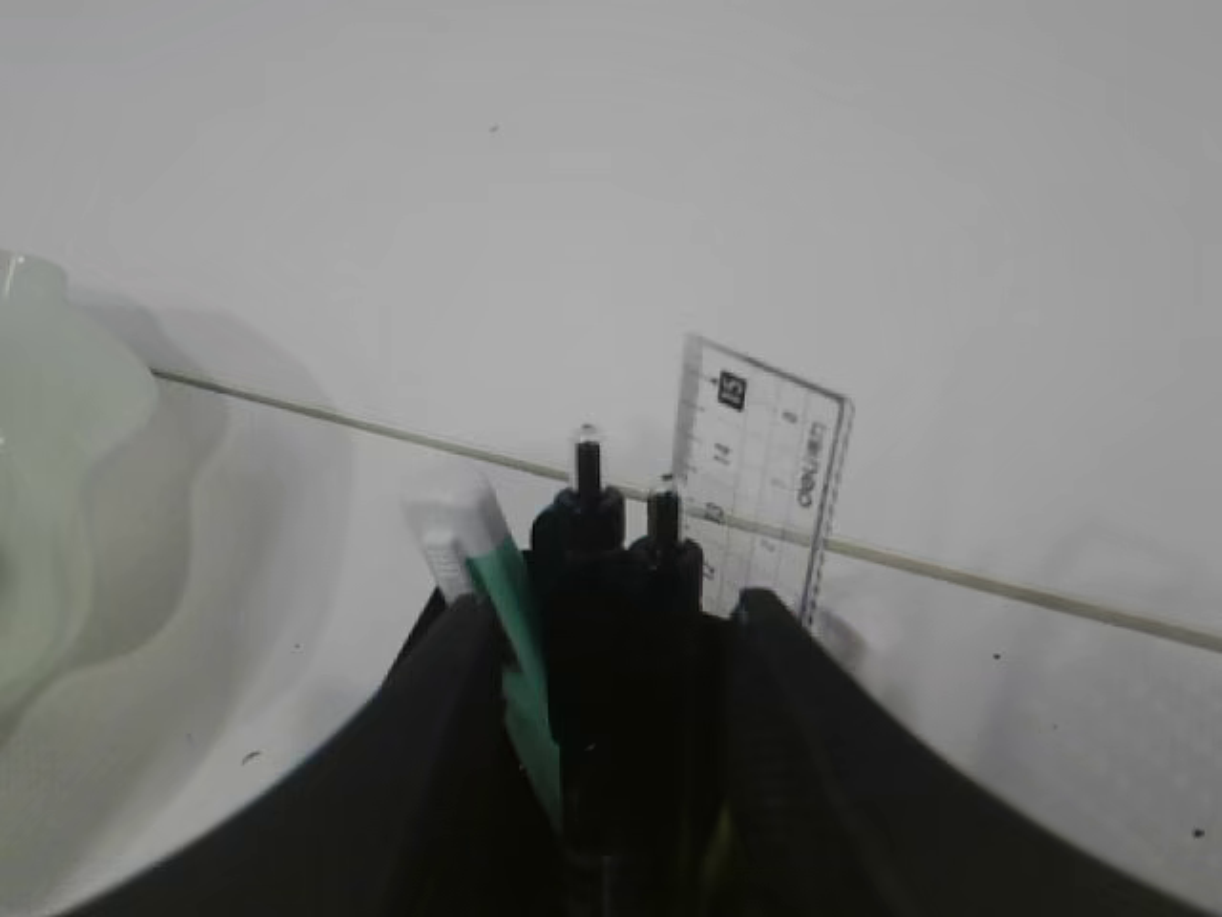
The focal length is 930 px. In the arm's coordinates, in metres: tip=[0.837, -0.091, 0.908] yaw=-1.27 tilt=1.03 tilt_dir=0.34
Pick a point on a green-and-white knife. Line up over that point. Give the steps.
Green-and-white knife: pixel (478, 562)
Spot straight below the gripper: (616, 705)
Gap right in the picture ≈ -0.021 m
Gap up in the picture ≈ 0.019 m
Picture right, in the arm's axes = (cos(yaw), sin(yaw)) = (cos(-1.27), sin(-1.27)) = (0.296, -0.955)
Picture up, in the arm's axes = (-sin(yaw), cos(yaw)) = (0.955, 0.296)
Move = gap right · picture right + gap up · picture up = -0.021 · (0.296, -0.955) + 0.019 · (0.955, 0.296) = (0.012, 0.026) m
New position = tip + move = (0.837, -0.091) + (0.012, 0.026) = (0.849, -0.065) m
Distance to move = √(0.012² + 0.026²) = 0.029 m
Lined up before the move (within 0.02 m)? 0.029 ≥ 0.02, so no
